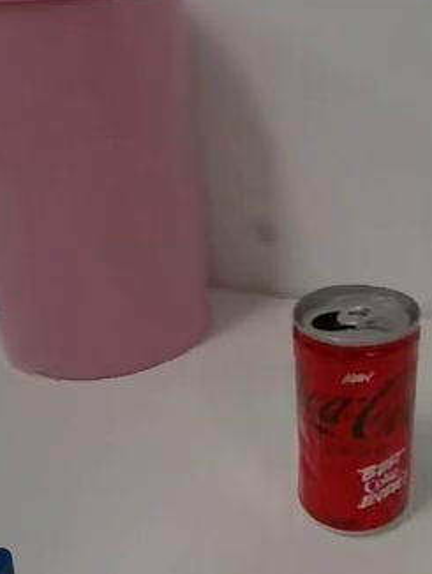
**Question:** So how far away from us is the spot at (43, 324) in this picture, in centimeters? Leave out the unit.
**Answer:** 43.6

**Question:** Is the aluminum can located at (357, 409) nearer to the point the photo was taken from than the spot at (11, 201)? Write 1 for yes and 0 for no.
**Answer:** 1

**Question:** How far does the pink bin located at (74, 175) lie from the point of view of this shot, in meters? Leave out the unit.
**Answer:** 0.395

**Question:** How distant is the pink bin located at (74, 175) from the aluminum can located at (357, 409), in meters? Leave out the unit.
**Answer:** 0.212

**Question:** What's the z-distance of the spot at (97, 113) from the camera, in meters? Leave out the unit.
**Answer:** 0.385

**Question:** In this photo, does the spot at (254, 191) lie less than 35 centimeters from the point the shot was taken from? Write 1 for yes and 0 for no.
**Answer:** 0

